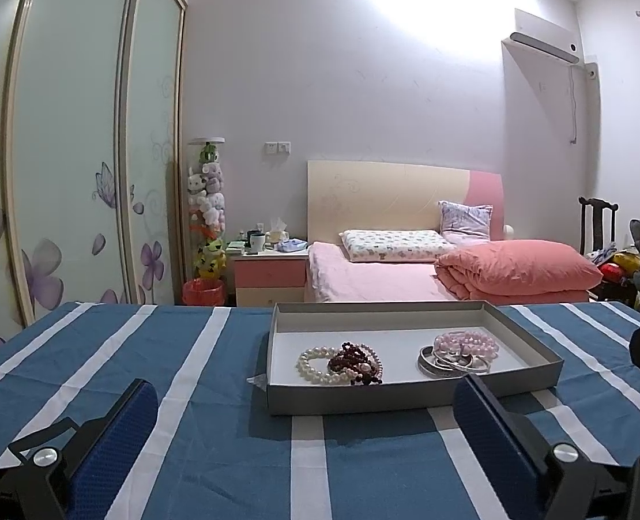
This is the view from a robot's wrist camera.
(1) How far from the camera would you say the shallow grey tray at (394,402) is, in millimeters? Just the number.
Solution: 307
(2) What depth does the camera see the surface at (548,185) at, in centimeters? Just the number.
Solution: 251.2
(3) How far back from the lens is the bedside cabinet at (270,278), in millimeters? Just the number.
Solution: 2127
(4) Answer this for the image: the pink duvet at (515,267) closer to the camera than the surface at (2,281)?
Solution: No
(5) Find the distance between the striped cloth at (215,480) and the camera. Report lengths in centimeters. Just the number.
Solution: 21.8
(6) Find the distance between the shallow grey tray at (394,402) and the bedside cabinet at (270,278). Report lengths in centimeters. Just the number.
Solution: 185.8
